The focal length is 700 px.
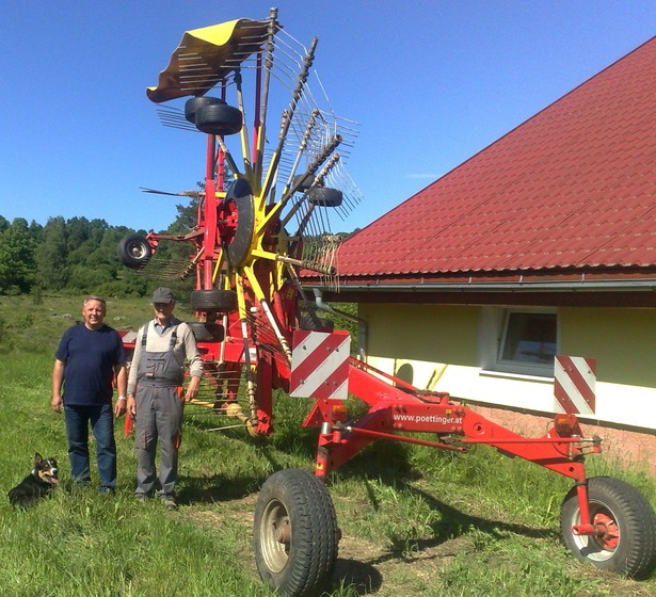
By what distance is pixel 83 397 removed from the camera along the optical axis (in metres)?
5.46

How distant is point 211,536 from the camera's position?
15.6ft

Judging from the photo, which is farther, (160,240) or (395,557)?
(160,240)

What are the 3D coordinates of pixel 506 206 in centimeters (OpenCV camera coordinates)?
(219, -113, 859)

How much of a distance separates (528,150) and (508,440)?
259 inches

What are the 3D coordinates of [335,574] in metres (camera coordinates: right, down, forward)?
(0.05, 1.68, 4.26)

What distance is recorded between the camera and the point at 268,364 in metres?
6.46

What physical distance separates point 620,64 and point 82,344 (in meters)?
9.50

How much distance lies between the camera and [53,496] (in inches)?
200

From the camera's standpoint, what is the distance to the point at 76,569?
3.86m

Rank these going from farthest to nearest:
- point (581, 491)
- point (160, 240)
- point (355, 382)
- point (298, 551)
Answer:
point (160, 240) > point (355, 382) > point (581, 491) > point (298, 551)

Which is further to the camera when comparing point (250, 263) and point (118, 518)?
point (250, 263)

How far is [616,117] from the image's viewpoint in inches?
363

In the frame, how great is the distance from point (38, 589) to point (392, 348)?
599cm

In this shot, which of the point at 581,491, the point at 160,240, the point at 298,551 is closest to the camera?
the point at 298,551

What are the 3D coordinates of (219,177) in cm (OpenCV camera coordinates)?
(-120, -133, 771)

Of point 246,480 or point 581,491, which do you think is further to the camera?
point 246,480

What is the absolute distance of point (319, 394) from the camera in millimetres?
4191

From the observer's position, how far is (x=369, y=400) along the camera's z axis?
17.2 feet

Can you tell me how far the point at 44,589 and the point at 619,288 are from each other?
4.68m

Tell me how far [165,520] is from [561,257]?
416 centimetres

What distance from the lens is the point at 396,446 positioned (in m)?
7.14

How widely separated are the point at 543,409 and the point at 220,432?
358 centimetres
